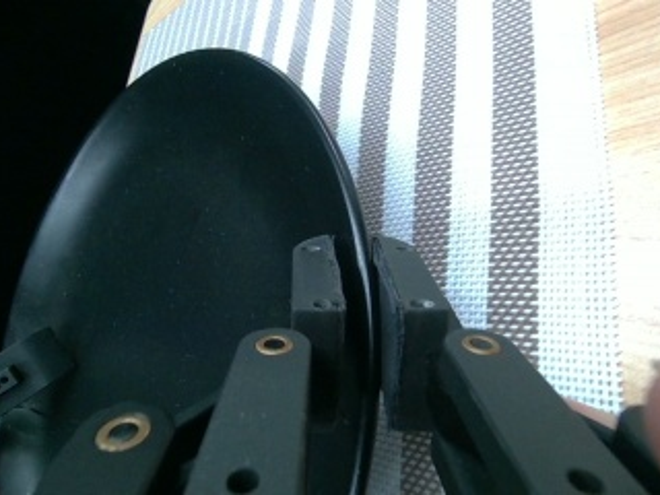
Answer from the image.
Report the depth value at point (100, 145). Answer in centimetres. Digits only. 22.1
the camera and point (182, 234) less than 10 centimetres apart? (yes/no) no
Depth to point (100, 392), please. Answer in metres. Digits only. 0.188
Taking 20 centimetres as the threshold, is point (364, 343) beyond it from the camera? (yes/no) no
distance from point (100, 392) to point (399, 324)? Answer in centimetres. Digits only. 16.5
